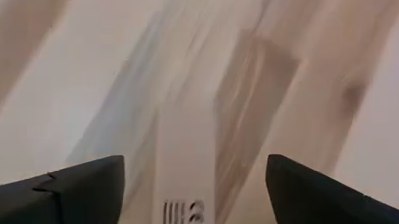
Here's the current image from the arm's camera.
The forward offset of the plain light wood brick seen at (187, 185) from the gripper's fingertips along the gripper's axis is 5.1 centimetres.
